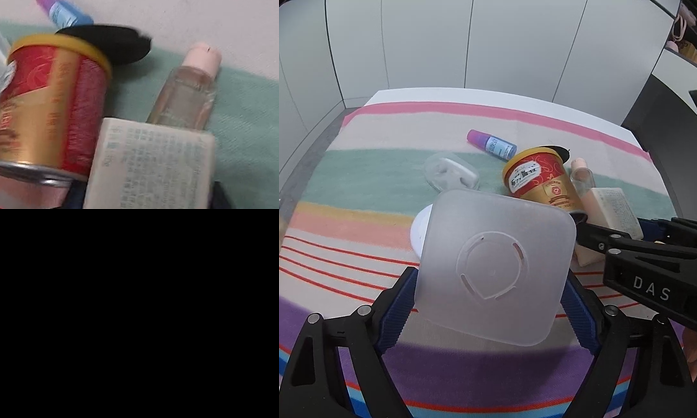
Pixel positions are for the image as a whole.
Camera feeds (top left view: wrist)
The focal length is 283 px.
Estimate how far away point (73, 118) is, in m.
0.113
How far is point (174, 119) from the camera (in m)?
0.142
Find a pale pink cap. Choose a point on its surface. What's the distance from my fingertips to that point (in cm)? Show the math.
Where the fingertips would meet: at (144, 192), depth ≈ 12.9 cm
Pale pink cap: at (203, 58), depth ≈ 14.7 cm
Forward = object depth - fingertip depth = 14.7 - 12.9 = 1.8 cm
Right of the fingertips ≈ 3.1 cm
Down from the fingertips ≈ -6.6 cm
Straight-line distance = sqrt(forward^2 + right^2 + down^2) = sqrt(1.8^2 + 3.1^2 + (-6.6)^2) = 7.5 cm
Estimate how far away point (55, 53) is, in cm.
11.9
